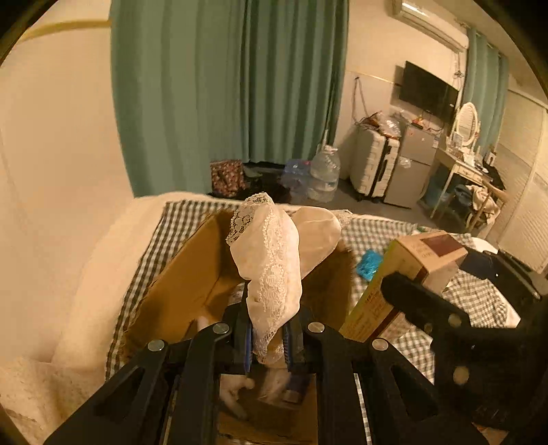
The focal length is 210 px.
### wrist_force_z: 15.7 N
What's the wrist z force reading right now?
The wrist z force reads 15.7 N.

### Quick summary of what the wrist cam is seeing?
A black gripper is holding a box over an open cardboard box on a checkered bed, with pale lacy fabric in the middle of the view and a bedroom with green curtains behind.

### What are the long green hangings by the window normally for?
Blocking light and giving privacy

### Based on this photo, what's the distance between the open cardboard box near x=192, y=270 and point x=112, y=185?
~36.6 centimetres

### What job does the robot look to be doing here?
Packing or unpacking a cardboard box

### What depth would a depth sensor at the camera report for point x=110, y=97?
~32.5 centimetres

